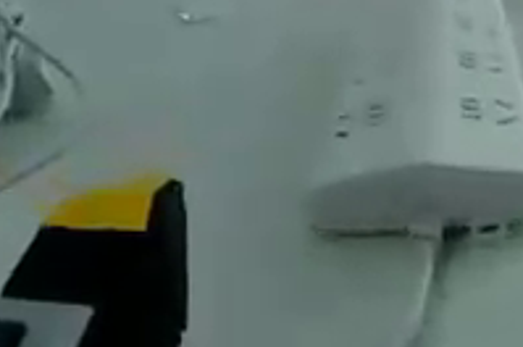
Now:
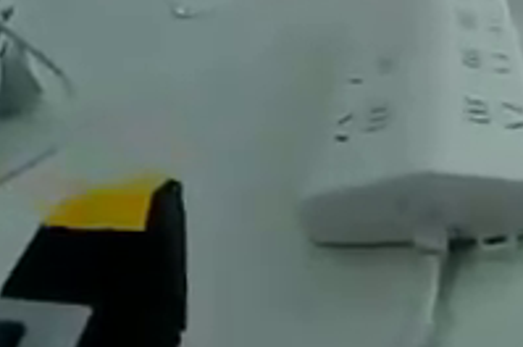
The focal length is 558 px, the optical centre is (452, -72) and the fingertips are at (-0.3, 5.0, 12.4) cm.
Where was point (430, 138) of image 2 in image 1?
[426, 133]
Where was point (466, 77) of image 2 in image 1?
[462, 77]
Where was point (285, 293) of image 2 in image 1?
[285, 281]
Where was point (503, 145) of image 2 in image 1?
[495, 139]
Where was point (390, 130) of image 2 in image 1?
[388, 125]
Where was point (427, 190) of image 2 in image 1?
[423, 182]
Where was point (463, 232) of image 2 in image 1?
[457, 222]
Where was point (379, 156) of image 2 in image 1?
[378, 150]
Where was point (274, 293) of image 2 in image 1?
[276, 280]
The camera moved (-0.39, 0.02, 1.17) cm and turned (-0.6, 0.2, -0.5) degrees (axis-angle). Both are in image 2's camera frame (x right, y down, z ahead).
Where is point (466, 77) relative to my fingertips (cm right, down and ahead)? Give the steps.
In image 1: (462, 77)
Lens distortion: small
With the camera's turn undone = (462, 77) rotated by (0.6, -0.2, 0.5) degrees = (459, 71)
Disparity in x = 459 - 466 = -7 px, too small to triangulate
Depth ≈ 24.6 cm
Right of the camera = (x - centre x) × depth / focal length = (466 - 452) × 24.6 / 558 = 0.6 cm
Down from the camera = (y - centre y) × depth / focal length = (77 - (-72)) × 24.6 / 558 = 6.6 cm
From the fingertips = (right, down, depth) - fingertips = (0.6, 6.6, 24.6) - (-0.3, 5.0, 12.4) = (0.9, 1.6, 12.2) cm
Between the fingers? no
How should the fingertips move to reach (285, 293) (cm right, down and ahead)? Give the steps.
In image 1: (285, 281)
Lens distortion: too large to triangulate
Depth ≈ 15.5 cm
Right of the camera ≈ -5.7 cm
Down from the camera ≈ 12.5 cm
From the fingertips = (right, down, depth) - fingertips = (-5.7, 12.5, 15.5) - (-0.3, 5.0, 12.4) = (-5.4, 7.5, 3.1) cm
Between the fingers? no
